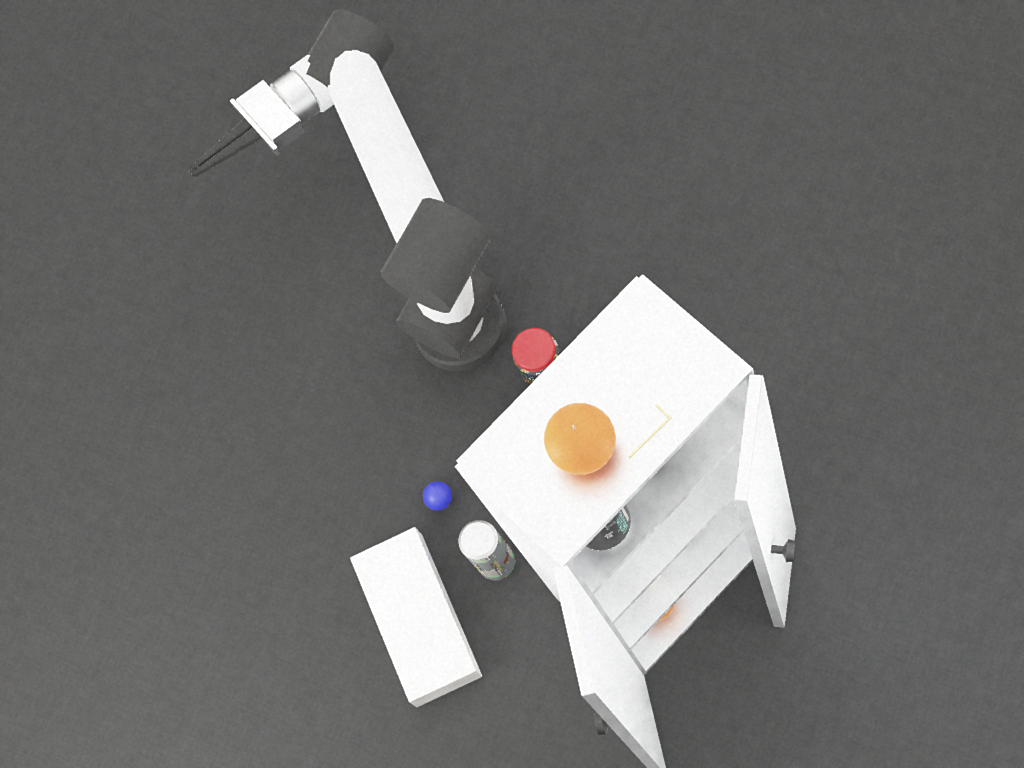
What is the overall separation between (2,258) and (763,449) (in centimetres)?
140.2

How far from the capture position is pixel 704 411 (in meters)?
2.11

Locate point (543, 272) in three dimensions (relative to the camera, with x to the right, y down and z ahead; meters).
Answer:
(0.045, -0.160, 2.907)

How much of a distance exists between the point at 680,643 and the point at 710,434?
52.3 centimetres

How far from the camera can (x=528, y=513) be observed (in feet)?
6.92

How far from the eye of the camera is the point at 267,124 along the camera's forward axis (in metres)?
2.87

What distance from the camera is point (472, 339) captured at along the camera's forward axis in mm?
2857

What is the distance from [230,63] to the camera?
311.3cm

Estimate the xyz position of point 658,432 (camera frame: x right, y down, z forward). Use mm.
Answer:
(153, 51, 2109)

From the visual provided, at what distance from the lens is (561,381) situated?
2.15m

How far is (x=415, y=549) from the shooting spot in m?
2.77

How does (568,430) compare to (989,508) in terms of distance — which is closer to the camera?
(568,430)

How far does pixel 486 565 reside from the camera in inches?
105.86

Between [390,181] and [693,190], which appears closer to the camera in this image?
[390,181]

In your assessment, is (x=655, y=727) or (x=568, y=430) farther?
(x=655, y=727)

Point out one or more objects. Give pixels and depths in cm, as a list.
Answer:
- ball [437, 495]: 279.0 cm
- can [486, 550]: 265.3 cm

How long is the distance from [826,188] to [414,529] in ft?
2.48

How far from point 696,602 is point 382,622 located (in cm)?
42.5
